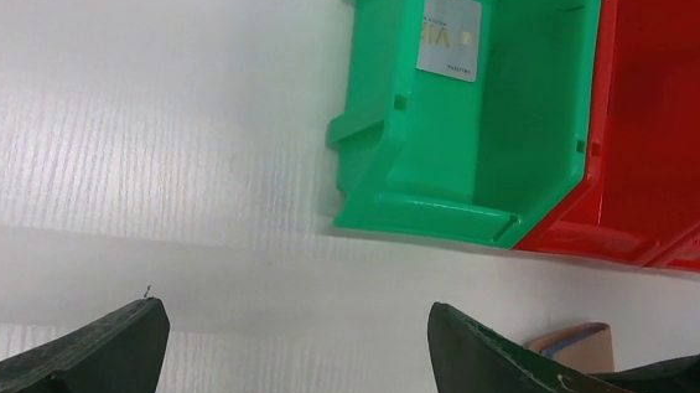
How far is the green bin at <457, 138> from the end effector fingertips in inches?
8.6 inches.
